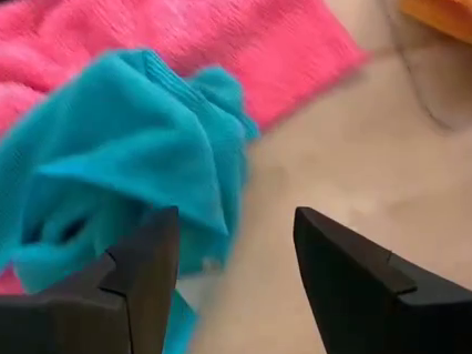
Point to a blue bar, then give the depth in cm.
blue bar not found

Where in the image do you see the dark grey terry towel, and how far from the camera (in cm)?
can't see any dark grey terry towel

